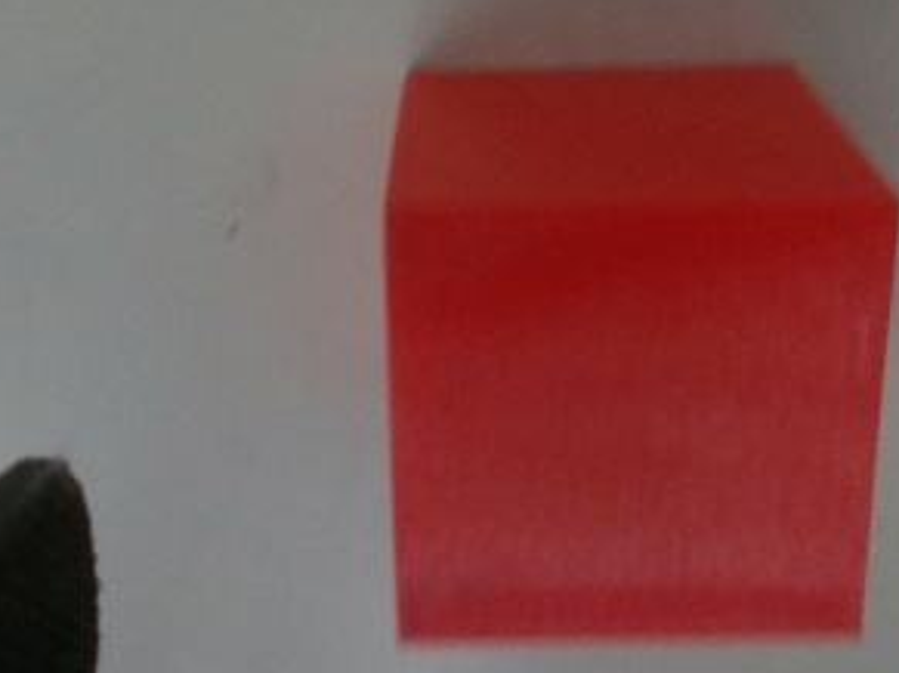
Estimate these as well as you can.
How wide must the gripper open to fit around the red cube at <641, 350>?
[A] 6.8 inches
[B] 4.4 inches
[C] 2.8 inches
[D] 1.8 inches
D
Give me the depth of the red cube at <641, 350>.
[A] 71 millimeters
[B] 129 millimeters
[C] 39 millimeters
B
